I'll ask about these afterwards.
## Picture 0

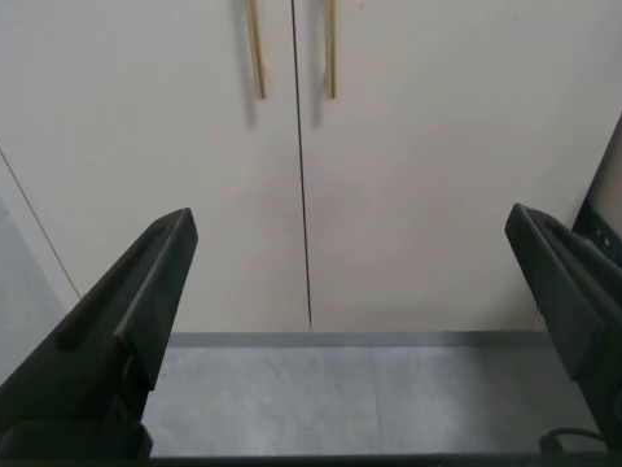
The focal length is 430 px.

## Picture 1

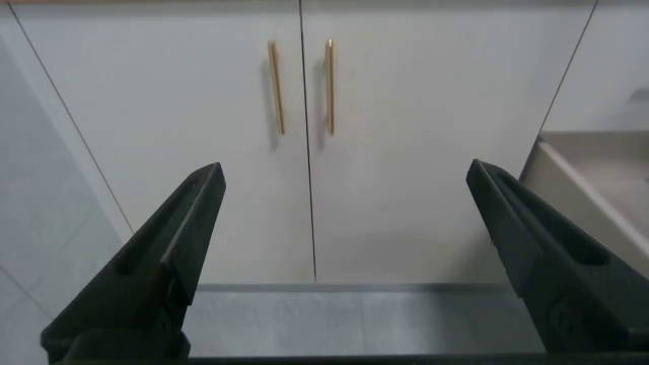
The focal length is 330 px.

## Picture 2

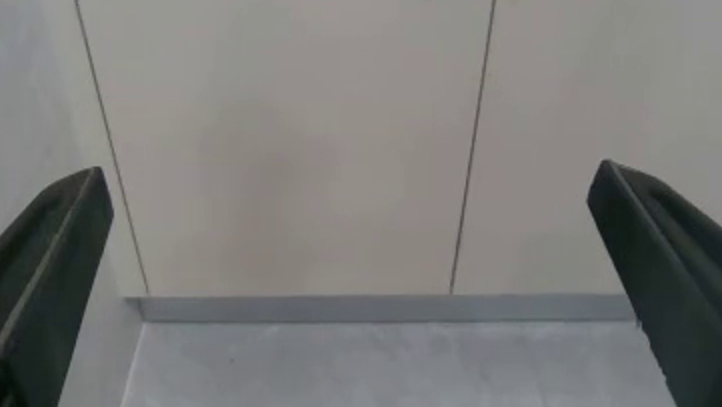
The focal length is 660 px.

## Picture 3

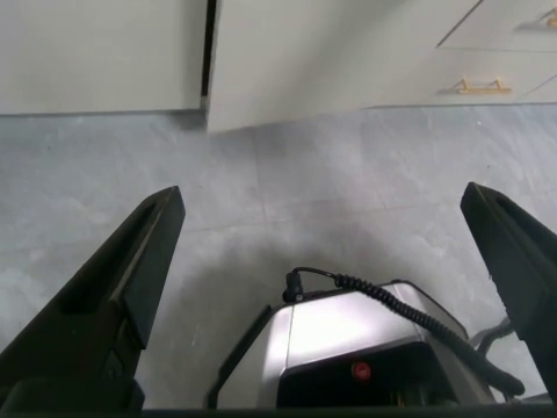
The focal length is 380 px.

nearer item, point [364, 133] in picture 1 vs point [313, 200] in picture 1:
point [364, 133] in picture 1
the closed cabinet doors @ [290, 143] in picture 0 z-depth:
54.0 centimeters
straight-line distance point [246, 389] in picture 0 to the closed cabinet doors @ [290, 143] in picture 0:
49.7 centimeters
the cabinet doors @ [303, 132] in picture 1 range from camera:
55.8 centimeters
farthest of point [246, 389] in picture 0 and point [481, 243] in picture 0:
point [246, 389] in picture 0
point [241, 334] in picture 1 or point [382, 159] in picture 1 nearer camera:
point [382, 159] in picture 1
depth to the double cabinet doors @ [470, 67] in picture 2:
66.7 centimeters
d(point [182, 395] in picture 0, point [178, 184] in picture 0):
43.2 centimeters
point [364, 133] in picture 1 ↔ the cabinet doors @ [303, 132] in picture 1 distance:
10.3 centimeters
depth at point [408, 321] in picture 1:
86.1 centimeters
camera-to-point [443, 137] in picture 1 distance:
56.3 centimeters
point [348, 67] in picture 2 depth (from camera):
65.5 centimeters
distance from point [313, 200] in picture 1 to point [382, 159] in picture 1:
15.8 centimeters
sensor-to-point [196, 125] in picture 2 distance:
68.1 centimeters
